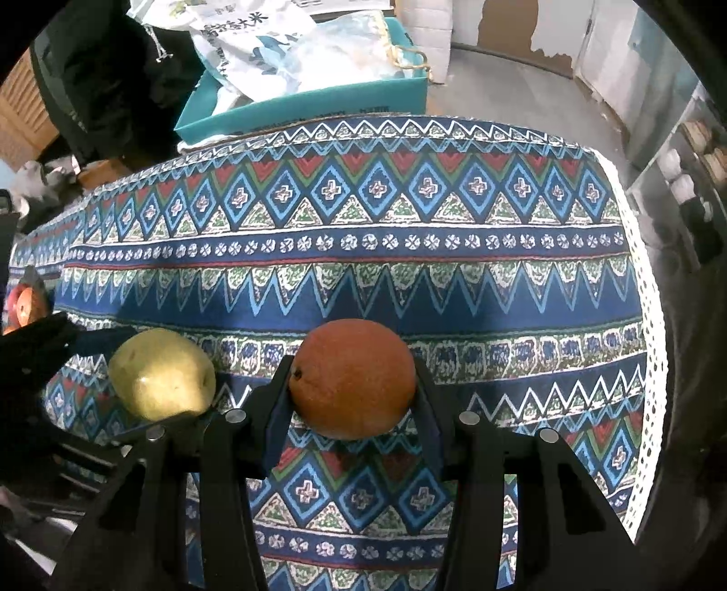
Point (398,325) has a depth from the camera of 0.171 metres.
Given the teal box at (318,105) and the yellow fruit at (160,373), the farther one from the lens is the teal box.
Looking through the camera, point (370,465) is about 0.145 metres away.
The vector from point (479,345) to the teal box at (318,105) has a length of 0.318 metres.
The scene depth at point (387,242) is 0.185 metres.
